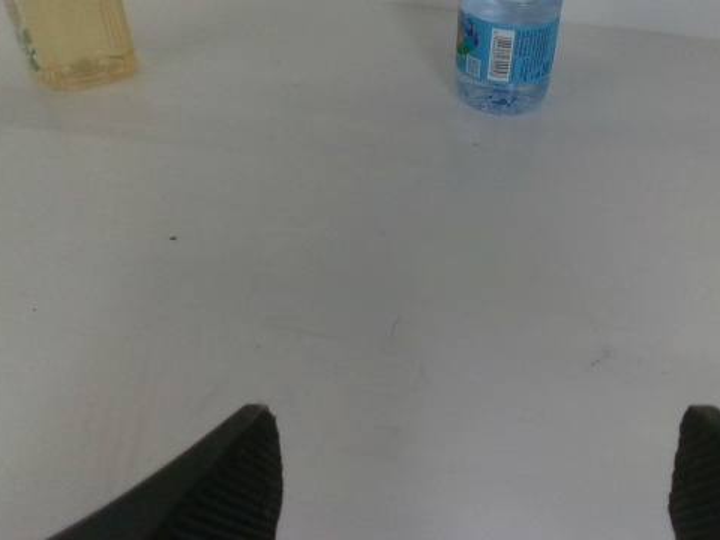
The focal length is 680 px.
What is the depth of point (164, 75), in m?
0.474
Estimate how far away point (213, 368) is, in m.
0.287
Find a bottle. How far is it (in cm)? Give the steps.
Pixel: (507, 32)
Opposite edges: (456, 57), (552, 57)
Size in the image = 552 - 456 = 96 px
Actual size ≈ 6.4 cm
Distance = focal length * actual size / size in the image = 680 * 6.4 / 96 = 45.3 cm
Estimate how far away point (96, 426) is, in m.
0.262
